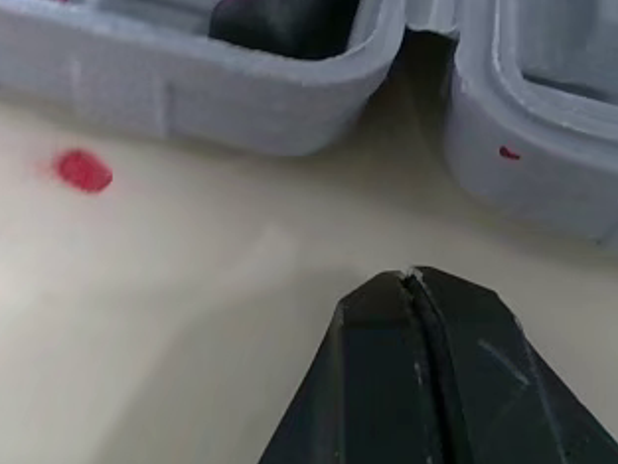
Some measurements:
camera range to the spot at pixel (617, 401):
10 cm
depth of the spot at pixel (230, 263):
10 cm
the spot at pixel (543, 326) → the spot at pixel (253, 226) length:
4 cm
